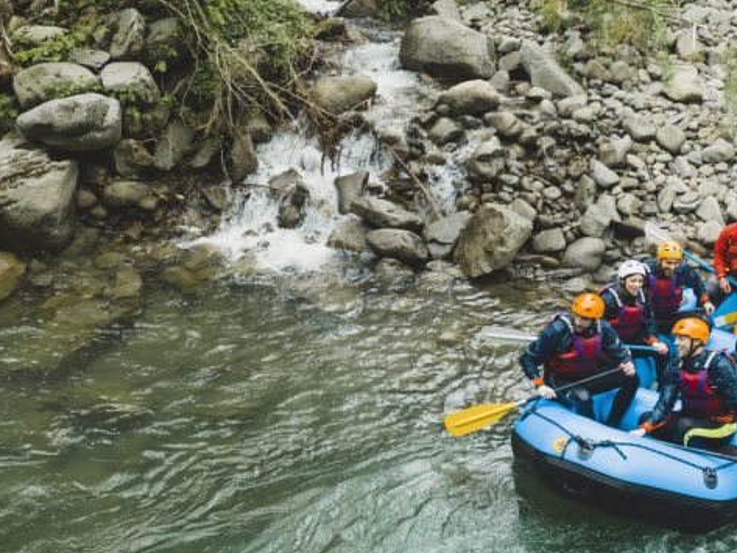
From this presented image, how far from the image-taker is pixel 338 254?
27.0 ft

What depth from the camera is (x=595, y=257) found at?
25.2ft

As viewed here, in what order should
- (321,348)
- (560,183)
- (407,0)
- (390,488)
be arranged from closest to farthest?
(390,488) < (321,348) < (560,183) < (407,0)

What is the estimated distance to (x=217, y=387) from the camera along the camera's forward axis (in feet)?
21.1

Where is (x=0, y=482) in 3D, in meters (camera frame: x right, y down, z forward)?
(-2.42, 1.38, 5.48)

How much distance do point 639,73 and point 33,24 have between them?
7052 mm

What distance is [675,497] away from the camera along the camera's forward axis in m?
4.29

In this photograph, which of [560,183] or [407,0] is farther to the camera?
[407,0]

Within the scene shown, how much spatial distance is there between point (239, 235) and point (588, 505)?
521 cm

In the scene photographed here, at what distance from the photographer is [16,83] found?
27.8 ft

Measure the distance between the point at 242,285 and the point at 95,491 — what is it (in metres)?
2.91

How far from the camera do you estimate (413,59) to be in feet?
32.4

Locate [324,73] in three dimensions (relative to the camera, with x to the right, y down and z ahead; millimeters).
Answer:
(-524, -2566, 9878)

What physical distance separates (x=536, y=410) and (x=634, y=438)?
26.2 inches

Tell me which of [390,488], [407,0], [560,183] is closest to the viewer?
[390,488]

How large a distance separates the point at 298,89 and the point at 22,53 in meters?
2.86

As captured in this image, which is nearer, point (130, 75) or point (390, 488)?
point (390, 488)

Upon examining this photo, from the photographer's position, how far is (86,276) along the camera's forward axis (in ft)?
26.0

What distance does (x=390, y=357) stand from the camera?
6.67 meters

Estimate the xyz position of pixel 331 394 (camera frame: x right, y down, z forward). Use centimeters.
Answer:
(-28, 96, 625)

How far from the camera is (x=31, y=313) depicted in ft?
24.5

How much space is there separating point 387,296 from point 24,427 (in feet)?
10.6

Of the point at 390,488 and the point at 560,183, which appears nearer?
the point at 390,488
